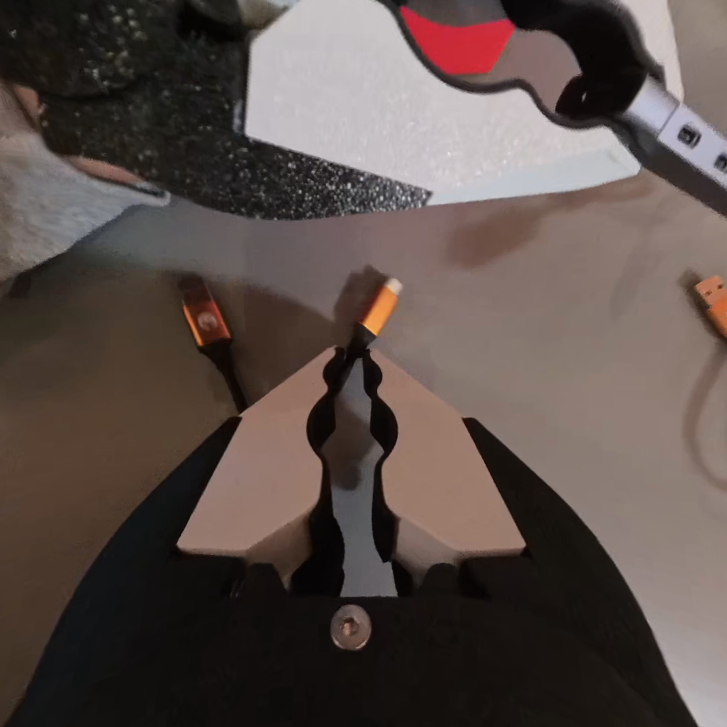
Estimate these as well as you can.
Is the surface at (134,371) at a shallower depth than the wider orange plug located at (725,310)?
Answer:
Yes.
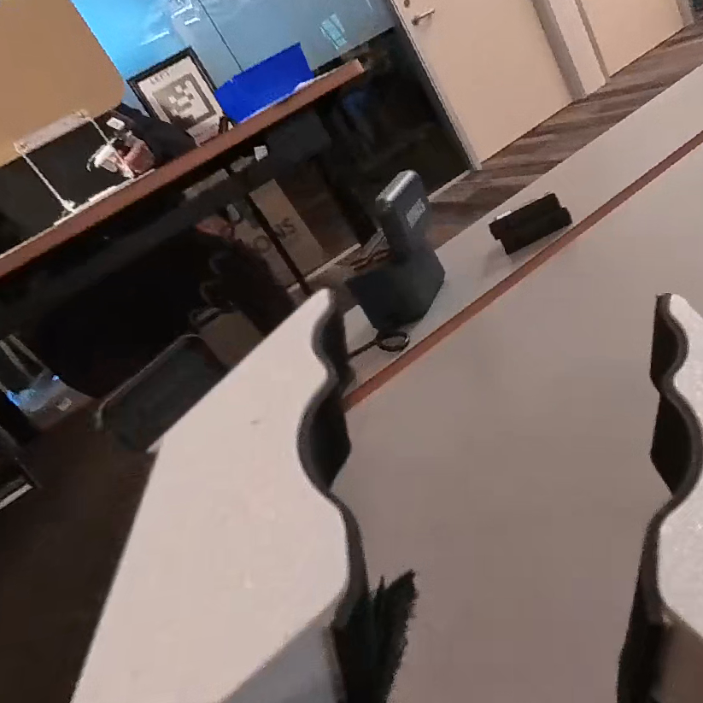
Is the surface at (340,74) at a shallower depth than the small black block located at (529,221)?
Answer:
No.
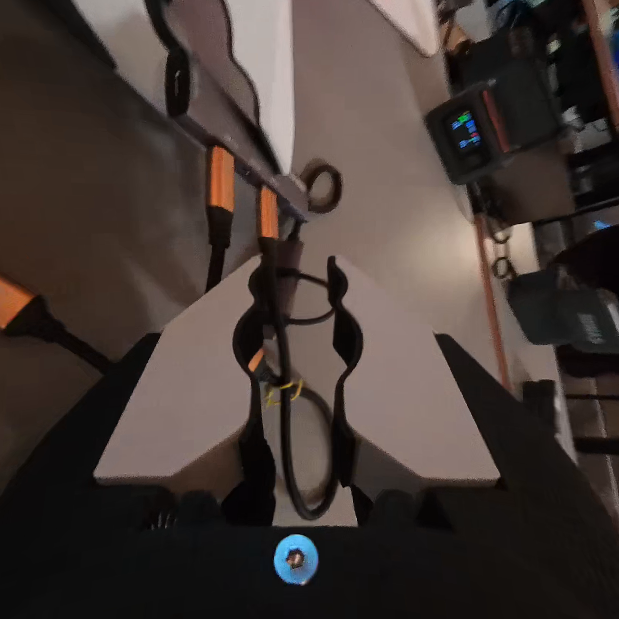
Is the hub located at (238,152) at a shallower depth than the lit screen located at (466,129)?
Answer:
Yes.
